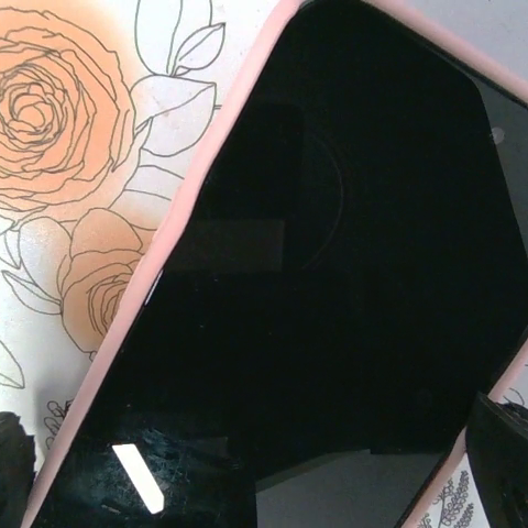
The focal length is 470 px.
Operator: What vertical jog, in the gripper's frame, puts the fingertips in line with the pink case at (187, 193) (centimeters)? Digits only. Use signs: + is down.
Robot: -4.5
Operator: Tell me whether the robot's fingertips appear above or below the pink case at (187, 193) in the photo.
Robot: below
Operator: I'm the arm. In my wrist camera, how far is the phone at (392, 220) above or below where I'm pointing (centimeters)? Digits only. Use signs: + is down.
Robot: -4.0
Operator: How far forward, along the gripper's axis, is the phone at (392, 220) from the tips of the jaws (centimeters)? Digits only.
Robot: 1.9
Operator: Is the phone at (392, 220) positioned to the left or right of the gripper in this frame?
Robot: right
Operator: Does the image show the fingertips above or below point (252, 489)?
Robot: above
